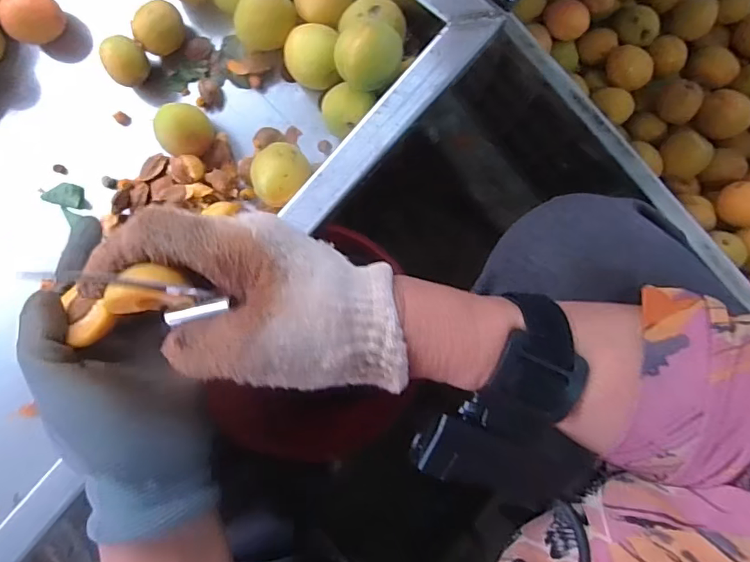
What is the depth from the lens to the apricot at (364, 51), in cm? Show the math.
Edges: (368, 18), (368, 93)
Physical size parallel to the image plane ≈ 4.8 cm
Size in the image = 93 − 18 = 75 px
Focal length ≈ 500 px
Depth = focal length × physical size ÷ size in the image = 500 × 4.8 ÷ 75 = 32.0 cm
